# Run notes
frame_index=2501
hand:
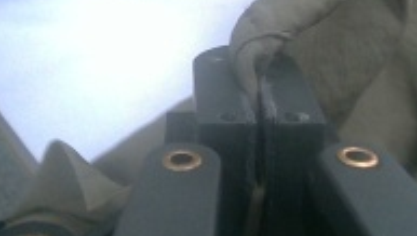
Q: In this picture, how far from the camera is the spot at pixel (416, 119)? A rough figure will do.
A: 26 cm.
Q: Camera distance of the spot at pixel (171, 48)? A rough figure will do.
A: 32 cm.
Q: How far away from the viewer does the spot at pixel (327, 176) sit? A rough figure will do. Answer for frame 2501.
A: 7 cm.
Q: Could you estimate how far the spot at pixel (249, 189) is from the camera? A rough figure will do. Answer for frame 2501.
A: 9 cm.
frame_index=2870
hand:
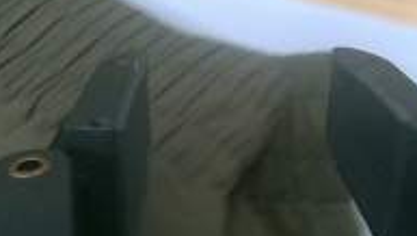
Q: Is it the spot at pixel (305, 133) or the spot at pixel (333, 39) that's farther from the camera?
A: The spot at pixel (333, 39).
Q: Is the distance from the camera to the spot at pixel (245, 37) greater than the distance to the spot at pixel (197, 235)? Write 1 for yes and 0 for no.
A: 1
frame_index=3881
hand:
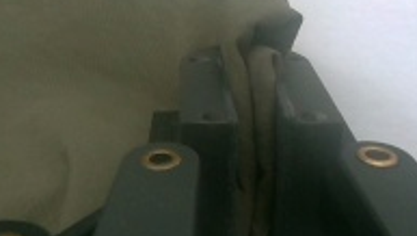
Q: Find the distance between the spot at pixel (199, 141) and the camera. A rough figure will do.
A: 8 cm.
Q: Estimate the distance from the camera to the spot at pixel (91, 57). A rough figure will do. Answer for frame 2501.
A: 31 cm.
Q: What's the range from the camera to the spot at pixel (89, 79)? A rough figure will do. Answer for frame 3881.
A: 15 cm.
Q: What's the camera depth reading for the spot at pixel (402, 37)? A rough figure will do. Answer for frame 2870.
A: 17 cm.
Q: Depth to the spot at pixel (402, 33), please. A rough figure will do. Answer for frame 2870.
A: 17 cm.
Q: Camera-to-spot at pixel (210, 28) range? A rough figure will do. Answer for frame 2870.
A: 18 cm.
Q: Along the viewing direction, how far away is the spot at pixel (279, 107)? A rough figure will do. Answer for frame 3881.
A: 9 cm.
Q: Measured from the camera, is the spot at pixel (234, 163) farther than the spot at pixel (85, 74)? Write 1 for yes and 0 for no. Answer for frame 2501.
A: 0
